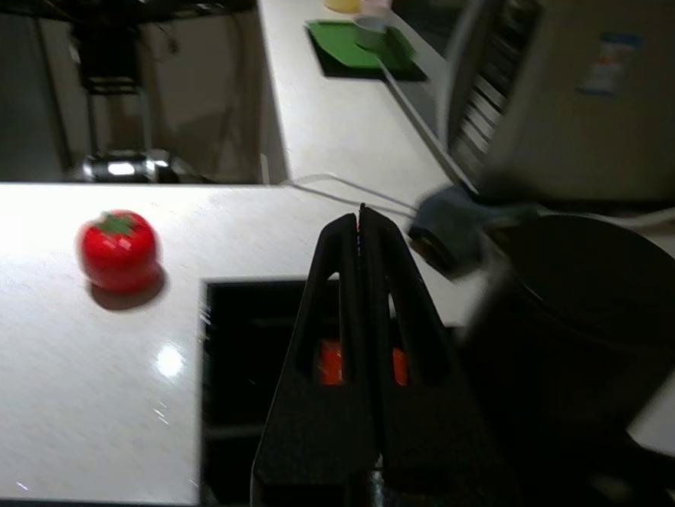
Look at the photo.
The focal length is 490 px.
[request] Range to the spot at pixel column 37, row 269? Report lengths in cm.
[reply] 48.6
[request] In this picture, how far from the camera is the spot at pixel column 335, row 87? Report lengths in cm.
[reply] 91.1
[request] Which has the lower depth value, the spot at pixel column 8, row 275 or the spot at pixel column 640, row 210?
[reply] spot at pixel column 8, row 275
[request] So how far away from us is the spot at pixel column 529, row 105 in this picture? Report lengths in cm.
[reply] 54.5
